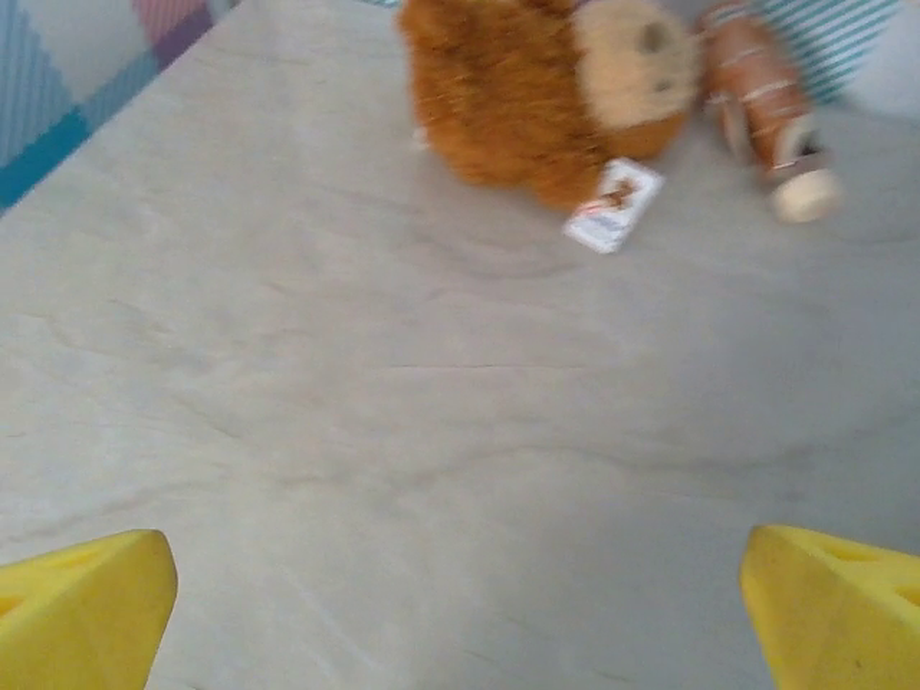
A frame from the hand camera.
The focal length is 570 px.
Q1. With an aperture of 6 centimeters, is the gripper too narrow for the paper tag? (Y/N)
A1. N

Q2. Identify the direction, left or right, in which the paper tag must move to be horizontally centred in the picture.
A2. left

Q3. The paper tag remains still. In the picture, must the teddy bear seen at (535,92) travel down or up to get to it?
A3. down

